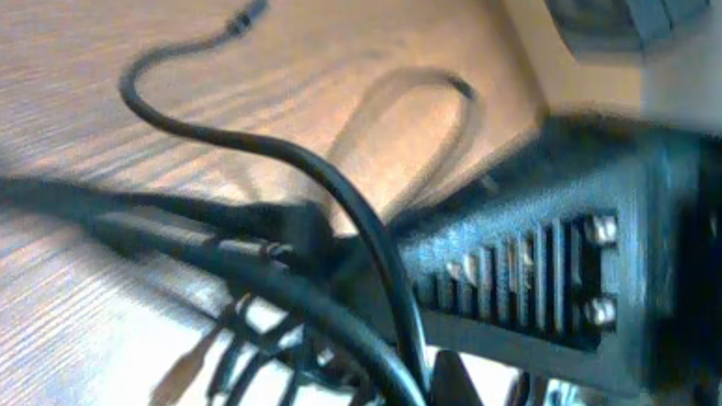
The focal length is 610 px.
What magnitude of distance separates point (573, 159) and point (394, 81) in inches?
15.22

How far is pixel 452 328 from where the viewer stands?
149 mm

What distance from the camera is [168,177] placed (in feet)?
1.001

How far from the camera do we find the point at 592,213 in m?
0.139

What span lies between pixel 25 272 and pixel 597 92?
787 mm

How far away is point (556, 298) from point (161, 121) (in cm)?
22.9

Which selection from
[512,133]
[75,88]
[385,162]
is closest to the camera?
[75,88]

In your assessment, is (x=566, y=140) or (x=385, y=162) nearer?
(x=566, y=140)

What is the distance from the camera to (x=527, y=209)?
140mm

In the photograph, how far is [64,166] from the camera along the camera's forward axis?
266mm

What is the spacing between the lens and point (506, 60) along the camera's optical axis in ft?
2.553

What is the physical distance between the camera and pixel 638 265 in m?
0.139

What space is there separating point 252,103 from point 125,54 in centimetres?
8.0

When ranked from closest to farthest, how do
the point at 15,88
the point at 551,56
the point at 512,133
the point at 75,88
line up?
the point at 15,88, the point at 75,88, the point at 512,133, the point at 551,56

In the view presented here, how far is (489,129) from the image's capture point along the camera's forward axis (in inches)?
25.96

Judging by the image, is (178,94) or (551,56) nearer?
(178,94)

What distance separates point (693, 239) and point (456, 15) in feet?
1.883

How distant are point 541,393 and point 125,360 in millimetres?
360

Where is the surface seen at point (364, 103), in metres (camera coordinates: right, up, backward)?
(0.004, 0.077, -0.465)

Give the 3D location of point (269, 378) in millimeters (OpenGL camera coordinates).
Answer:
(-45, -89, -322)

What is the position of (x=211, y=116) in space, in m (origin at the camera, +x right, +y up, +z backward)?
(-0.080, 0.047, -0.338)

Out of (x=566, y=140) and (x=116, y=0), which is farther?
(x=116, y=0)

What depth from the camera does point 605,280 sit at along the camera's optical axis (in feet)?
0.467
